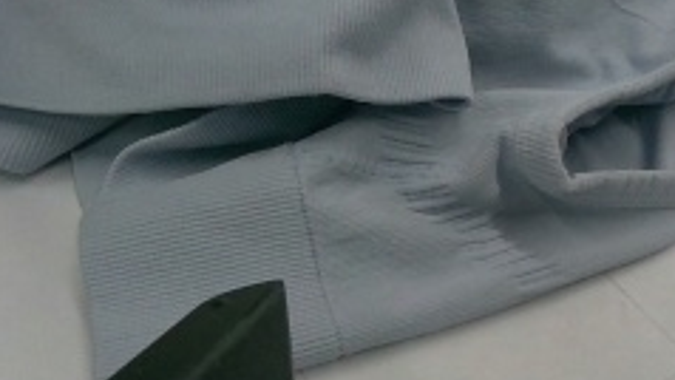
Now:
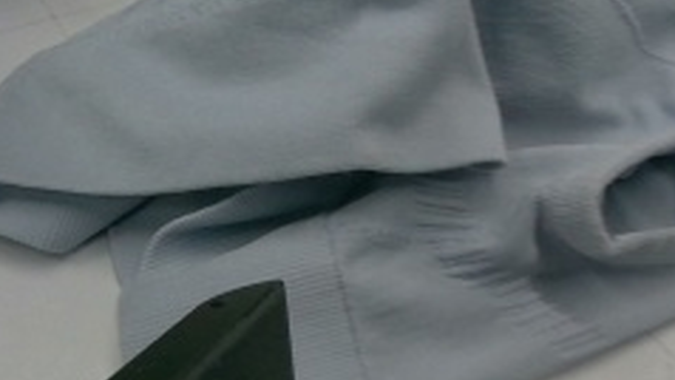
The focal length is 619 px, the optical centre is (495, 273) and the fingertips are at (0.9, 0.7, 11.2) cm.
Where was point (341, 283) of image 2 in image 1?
[304, 206]
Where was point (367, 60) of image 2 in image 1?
out of view
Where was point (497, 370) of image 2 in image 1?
[456, 301]
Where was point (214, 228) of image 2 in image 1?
[178, 151]
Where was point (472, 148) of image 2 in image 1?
[439, 83]
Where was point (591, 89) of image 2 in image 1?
[560, 38]
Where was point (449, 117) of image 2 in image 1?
[418, 52]
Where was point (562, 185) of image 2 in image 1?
[526, 123]
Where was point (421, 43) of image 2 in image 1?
out of view
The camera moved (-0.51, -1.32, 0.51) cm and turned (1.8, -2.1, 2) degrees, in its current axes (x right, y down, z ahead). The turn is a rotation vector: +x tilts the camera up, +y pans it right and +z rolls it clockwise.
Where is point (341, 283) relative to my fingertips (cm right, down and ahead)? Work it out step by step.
Match in image 1: (304, 206)
Lens distortion: small
With the camera's turn undone = (304, 206) rotated by (-1.8, 2.1, -2) degrees = (327, 232)
Parallax in y = 232 - 283 = -51 px
Pixels from centre = 232 - 273 = -41 px
Depth = (focal length * move down - pixels from centre * move ahead) / parallax = (619 * (-1.32) - (-41) * 0.51) / (-51) = (-817.08 - (-20.91)) / (-51) = -796.17 / (-51) = 15.6 cm
Right of the camera = (x - centre x) * depth / focal length = (341 - 495) * 15.6 / 619 = -3.9 cm
Down from the camera = (y - centre y) * depth / focal length = (283 - 273) * 15.6 / 619 = 0.3 cm
From the fingertips = (right, down, depth) - fingertips = (-3.9, 0.3, 15.6) - (0.9, 0.7, 11.2) = (-4.8, -0.4, 4.4) cm
Would closing now pinch that exact spot? no
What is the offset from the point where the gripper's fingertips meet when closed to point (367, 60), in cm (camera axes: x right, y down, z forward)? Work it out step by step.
Match in image 1: out of view, so can't triangulate
Depth by eye ~ 15.9 cm
Right of the camera = (x - centre x) * depth / focal length = (367 - 495) * 15.9 / 619 = -3.3 cm
Down from the camera = (y - centre y) * depth / focal length = (60 - 273) * 15.9 / 619 = -5.5 cm
From the fingertips = (right, down, depth) - fingertips = (-3.3, -5.5, 15.9) - (0.9, 0.7, 11.2) = (-4.2, -6.2, 4.7) cm
Would closing now pinch that exact spot? no
